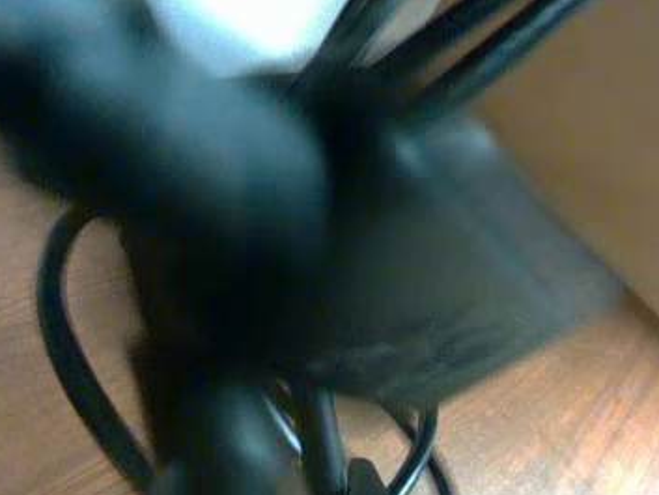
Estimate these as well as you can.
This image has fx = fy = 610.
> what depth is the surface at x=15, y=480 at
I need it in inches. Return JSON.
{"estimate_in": 15.9}
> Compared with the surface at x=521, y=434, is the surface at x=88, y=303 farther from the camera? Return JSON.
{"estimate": false}
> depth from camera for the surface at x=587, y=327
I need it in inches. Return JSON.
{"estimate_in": 33.0}
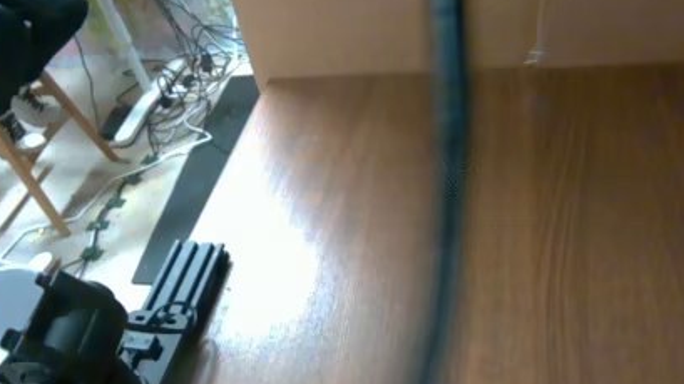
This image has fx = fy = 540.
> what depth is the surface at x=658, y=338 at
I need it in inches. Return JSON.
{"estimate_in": 18.1}
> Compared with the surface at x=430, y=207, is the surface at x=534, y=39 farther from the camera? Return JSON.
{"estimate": true}
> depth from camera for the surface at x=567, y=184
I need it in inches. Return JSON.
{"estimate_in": 23.8}
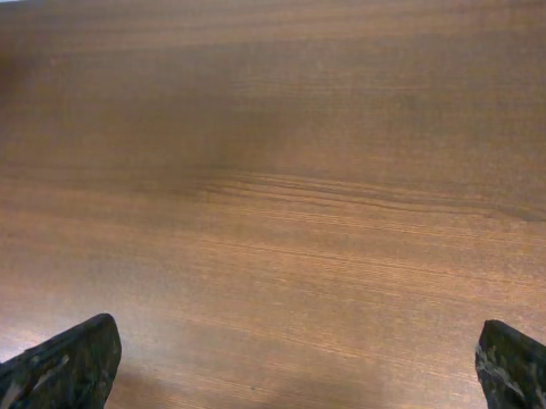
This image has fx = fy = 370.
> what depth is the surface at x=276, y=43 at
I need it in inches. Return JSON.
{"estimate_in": 23.8}
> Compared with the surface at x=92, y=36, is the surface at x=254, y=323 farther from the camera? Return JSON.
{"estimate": false}
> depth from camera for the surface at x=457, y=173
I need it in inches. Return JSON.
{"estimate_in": 17.5}
